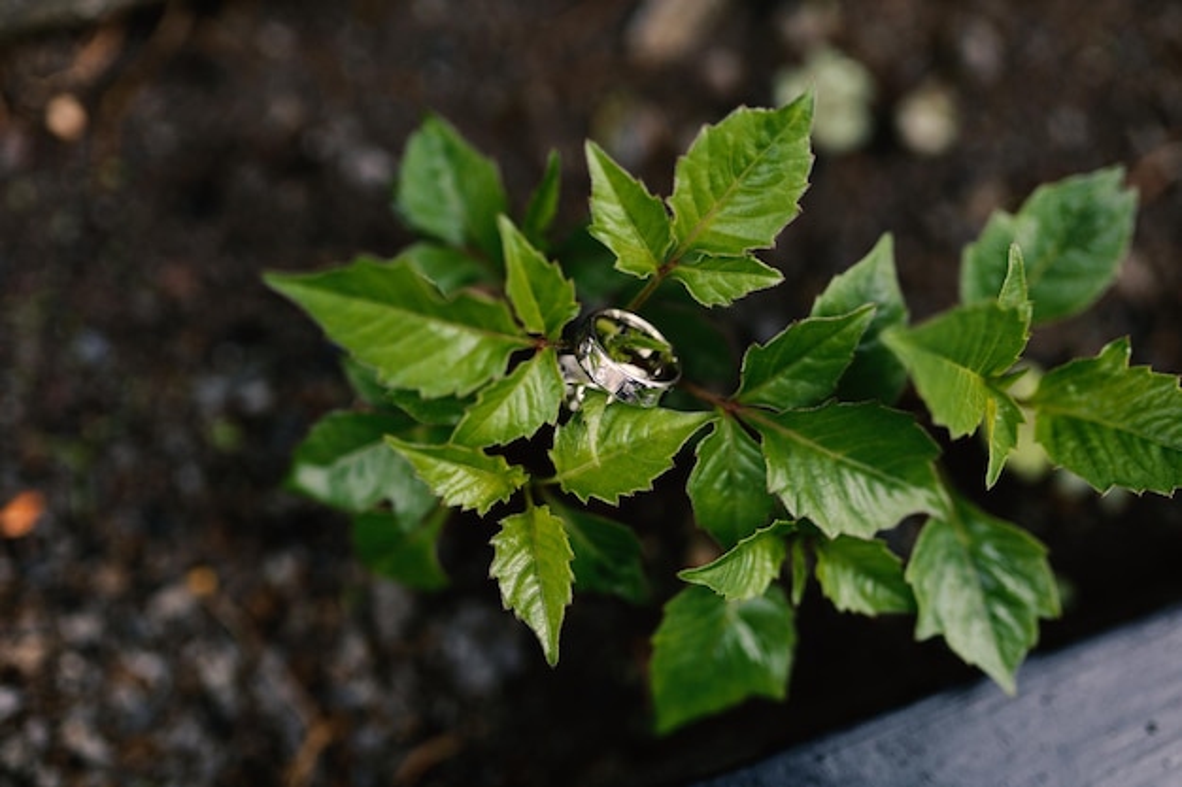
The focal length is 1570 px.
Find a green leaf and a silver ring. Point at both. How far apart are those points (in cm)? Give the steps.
Green leaf: pixel (406, 325), depth ≈ 29.9 cm
Silver ring: pixel (620, 361), depth ≈ 29.8 cm
Gap across the image ≈ 4.1 cm
Depth gap = 29.9 - 29.8 = 0.1 cm
Straight-line distance = √(gap across the image² + depth gap²) = √(4.1² + 0.1²) = 4.1 cm
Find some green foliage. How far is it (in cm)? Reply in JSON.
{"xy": [982, 587], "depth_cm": 33.1}
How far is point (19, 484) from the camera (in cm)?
41.1
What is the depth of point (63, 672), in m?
0.392
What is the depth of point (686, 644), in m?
0.342
